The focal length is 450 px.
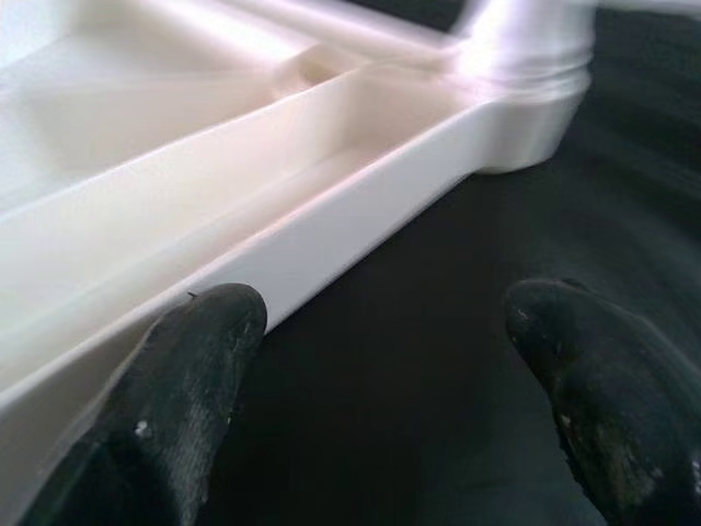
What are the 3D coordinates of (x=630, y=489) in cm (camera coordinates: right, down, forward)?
(3.9, 3.2, 6.1)

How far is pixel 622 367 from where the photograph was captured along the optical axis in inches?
2.58

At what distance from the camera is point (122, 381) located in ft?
0.202

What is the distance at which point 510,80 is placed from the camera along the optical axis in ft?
0.571

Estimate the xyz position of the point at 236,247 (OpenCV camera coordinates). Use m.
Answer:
(-0.027, -0.002, 0.106)

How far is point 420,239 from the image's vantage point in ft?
0.539

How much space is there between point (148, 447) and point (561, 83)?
189 millimetres

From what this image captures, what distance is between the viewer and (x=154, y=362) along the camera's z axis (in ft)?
0.212

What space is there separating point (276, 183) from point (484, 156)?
0.292 ft

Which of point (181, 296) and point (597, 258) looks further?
point (597, 258)

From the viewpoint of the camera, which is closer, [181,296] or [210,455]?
[210,455]

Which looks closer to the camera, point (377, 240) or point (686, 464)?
point (686, 464)

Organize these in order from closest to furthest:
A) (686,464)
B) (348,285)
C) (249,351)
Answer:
(686,464), (249,351), (348,285)

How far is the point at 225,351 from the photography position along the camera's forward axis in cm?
7.5

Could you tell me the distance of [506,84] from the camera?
175 mm

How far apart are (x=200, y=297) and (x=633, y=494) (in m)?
0.076

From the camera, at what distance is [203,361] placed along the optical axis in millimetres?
69

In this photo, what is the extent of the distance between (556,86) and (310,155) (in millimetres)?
103

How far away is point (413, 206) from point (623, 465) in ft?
0.371

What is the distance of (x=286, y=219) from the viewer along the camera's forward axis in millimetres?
116

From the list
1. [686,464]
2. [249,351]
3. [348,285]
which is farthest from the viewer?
[348,285]

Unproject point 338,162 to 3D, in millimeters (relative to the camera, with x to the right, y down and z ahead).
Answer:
(-5, -40, 189)
